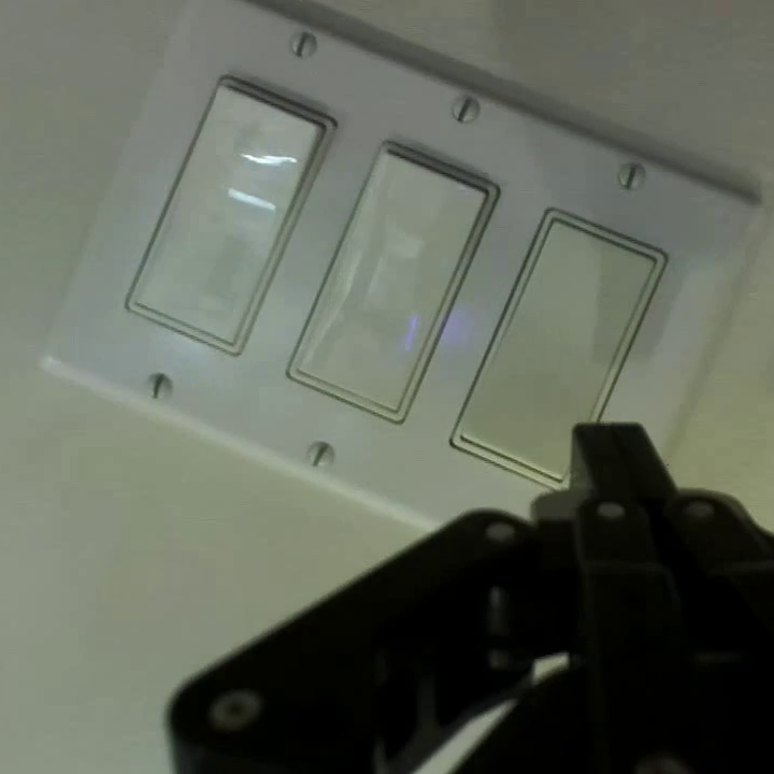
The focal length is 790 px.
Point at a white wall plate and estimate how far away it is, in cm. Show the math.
Position in the image: (363, 232)
Edge pixels: (116, 173), (685, 399)
Size in pixels = sqrt((685 - 116)^2 + (399 - 173)^2) = 612 px
Real size ≈ 16.5 cm
Distance = focal length * real size / size in pixels = 790 * 16.5 / 612 = 21.3 cm
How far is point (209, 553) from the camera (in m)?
0.217
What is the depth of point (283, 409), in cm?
21.3
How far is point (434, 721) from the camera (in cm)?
11.0
